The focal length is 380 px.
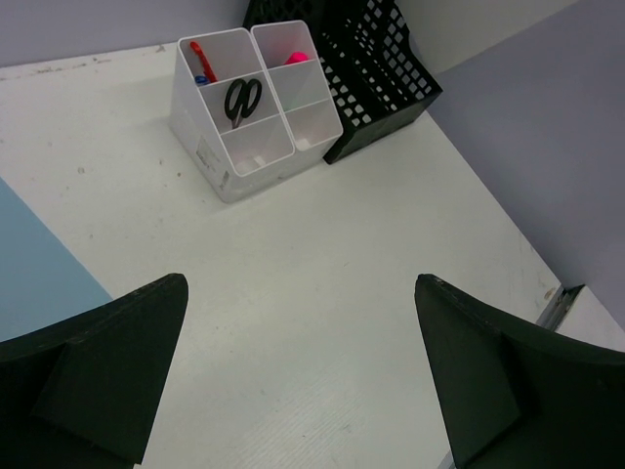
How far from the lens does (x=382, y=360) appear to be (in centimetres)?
50.2

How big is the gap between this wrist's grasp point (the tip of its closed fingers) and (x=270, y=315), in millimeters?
327

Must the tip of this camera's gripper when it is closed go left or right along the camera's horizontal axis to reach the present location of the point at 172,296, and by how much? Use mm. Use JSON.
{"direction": "left", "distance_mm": 45}

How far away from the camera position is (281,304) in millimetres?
475

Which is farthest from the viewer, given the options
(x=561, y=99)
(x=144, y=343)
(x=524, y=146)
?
(x=524, y=146)

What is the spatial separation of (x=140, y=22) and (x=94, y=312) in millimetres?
540

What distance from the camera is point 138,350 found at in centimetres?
11.0

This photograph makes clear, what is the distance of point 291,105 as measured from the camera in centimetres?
58.7

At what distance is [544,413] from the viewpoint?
0.067 metres

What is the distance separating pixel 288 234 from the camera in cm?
52.1

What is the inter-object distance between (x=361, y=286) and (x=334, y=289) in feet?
0.146

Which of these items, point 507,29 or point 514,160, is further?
point 514,160

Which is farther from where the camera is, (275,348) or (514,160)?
(514,160)

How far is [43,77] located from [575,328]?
90.8cm

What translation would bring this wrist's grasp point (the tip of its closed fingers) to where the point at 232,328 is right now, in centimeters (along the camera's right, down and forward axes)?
(-8.9, 8.6, 28.8)

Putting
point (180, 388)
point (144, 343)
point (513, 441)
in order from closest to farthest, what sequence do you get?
point (513, 441), point (144, 343), point (180, 388)

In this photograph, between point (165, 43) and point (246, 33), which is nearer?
point (246, 33)

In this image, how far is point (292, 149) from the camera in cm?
49.2

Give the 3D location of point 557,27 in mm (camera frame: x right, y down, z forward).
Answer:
(394, -344, 615)

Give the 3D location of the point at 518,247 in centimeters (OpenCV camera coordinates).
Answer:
(38.9, 1.6, 72.8)

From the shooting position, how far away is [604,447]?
0.189 ft

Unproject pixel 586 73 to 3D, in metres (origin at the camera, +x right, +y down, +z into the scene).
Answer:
(0.441, -0.269, 0.613)

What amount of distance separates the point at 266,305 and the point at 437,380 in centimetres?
35.6

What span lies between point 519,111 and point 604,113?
131 millimetres

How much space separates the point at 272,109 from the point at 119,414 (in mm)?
439

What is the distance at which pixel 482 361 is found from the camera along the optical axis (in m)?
0.091

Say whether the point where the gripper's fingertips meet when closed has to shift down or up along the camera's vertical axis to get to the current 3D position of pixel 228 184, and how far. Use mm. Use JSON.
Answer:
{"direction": "up", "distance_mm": 83}
